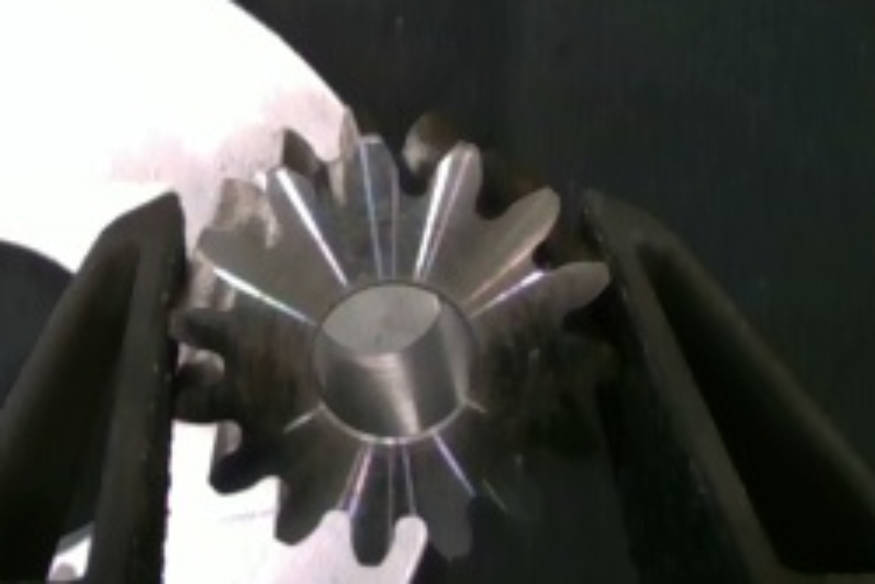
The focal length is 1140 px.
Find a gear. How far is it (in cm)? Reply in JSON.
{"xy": [376, 312], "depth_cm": 10.3}
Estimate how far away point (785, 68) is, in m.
0.157
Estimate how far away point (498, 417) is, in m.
0.104
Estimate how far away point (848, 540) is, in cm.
8.2
